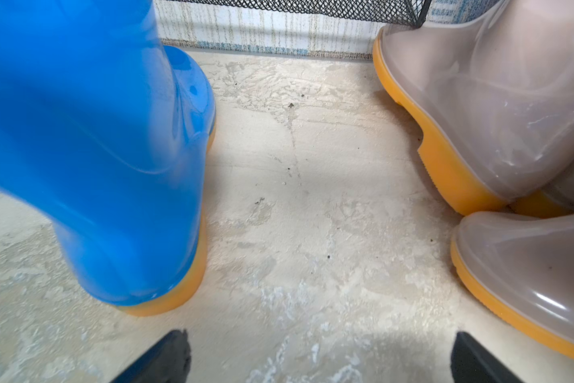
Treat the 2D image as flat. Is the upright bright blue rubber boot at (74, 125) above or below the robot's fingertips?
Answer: above
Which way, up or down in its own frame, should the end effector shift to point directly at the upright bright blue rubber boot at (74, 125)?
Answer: up
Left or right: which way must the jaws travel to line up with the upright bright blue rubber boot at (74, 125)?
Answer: left
